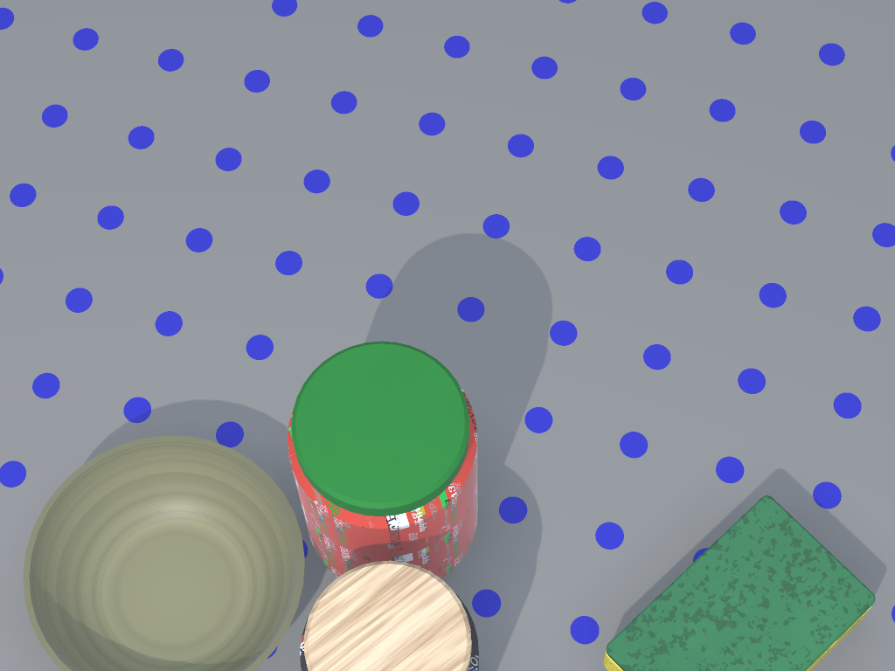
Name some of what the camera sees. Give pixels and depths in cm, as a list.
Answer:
- sponge (747, 604): 98.0 cm

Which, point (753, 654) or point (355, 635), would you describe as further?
point (753, 654)

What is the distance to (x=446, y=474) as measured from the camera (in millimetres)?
899

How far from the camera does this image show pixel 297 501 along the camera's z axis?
1.036 meters

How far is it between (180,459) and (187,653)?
0.095 meters

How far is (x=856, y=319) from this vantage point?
106.9 cm

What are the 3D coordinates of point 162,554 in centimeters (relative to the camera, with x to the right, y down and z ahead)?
(-14.1, 10.8, 102.2)

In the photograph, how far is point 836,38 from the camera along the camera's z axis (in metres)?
1.133

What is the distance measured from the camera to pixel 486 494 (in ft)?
3.397

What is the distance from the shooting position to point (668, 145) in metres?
1.109

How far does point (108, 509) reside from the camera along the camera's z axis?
1.019 m

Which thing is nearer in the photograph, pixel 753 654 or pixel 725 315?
pixel 753 654

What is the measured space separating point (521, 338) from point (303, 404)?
18.8 centimetres

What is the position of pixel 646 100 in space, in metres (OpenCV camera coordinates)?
(0.108, -0.127, 1.120)

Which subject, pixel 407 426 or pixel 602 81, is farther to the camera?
pixel 602 81

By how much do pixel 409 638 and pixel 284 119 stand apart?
1.123ft

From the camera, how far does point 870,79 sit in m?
1.122

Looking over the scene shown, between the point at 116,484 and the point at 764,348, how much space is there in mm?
335
